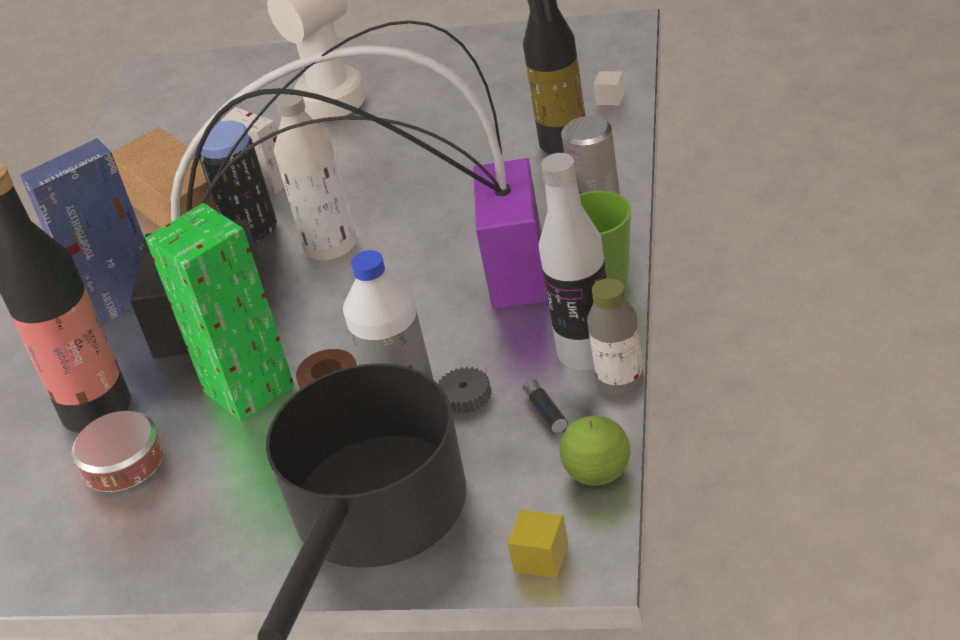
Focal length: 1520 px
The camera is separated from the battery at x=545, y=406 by 1.46 m.
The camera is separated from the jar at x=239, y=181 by 1.71 m.
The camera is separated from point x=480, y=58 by 2.00 m.
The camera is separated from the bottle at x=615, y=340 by 1.43 m.
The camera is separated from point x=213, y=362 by 1.50 m.
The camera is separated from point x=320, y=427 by 1.45 m.
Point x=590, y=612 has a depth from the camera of 1.29 m.
